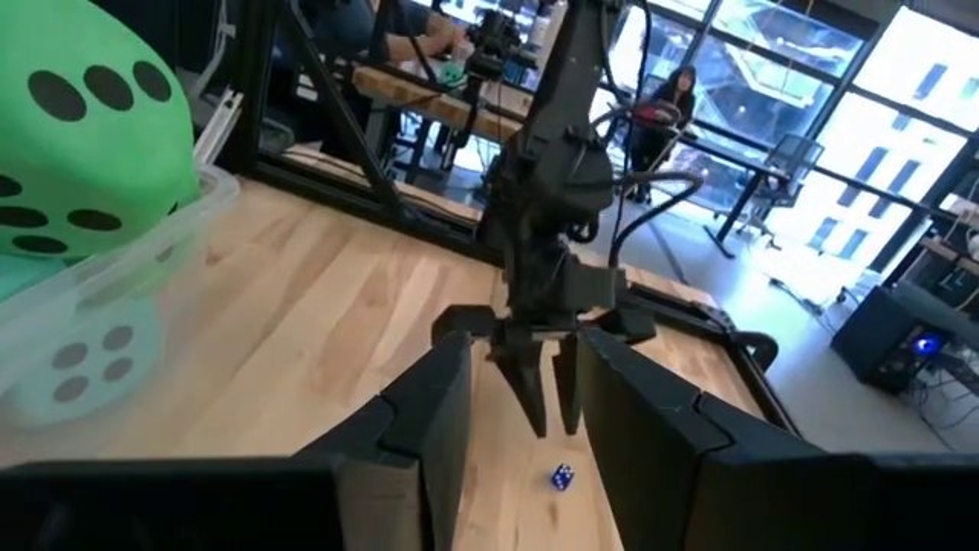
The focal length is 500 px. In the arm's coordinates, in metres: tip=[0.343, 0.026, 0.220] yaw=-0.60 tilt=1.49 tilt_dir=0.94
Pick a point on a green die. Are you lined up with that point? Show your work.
Green die: pixel (97, 136)
Going straight down, the gripper lands: below the picture
Error right in the picture ≈ -0.150 m
Error up in the picture ≈ 0.086 m
Picture right, in the arm's axes = (cos(yaw), sin(yaw)) = (cos(-0.60), sin(-0.60)) = (0.825, -0.565)
Picture up, in the arm's axes = (-sin(yaw), cos(yaw)) = (0.565, 0.825)
Move = error right × picture right + error up × picture up = -0.150 × (0.825, -0.565) + 0.086 × (0.565, 0.825) = (-0.075, 0.156) m
New position = tip + move = (0.343, 0.026) + (-0.075, 0.156) = (0.268, 0.182) m
Length of the move = √((-0.075)² + 0.156²) = 0.173 m
Lined up (within 0.02 m)? 0.173 ≥ 0.02, so no
